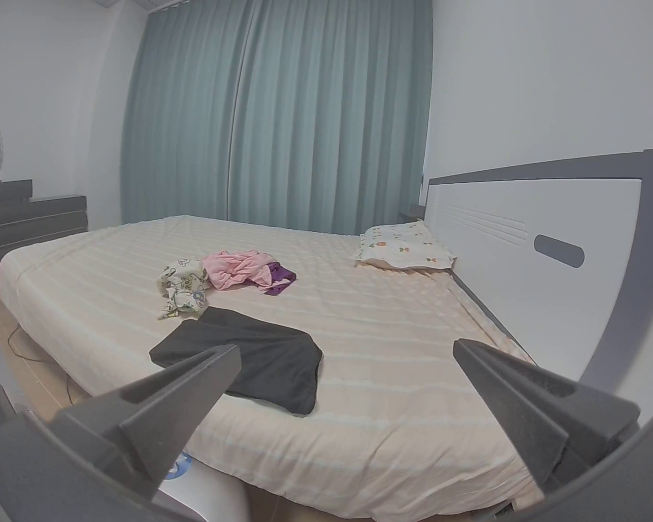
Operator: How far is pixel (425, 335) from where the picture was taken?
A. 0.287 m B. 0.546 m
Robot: B
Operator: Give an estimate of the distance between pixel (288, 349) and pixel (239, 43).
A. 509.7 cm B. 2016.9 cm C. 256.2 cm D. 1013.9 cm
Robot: C
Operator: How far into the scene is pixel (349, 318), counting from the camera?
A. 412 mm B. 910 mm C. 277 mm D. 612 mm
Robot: D
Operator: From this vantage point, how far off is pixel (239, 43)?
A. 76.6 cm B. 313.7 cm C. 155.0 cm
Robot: C
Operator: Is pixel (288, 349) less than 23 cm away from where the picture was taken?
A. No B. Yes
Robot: A
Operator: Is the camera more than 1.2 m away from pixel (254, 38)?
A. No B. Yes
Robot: B
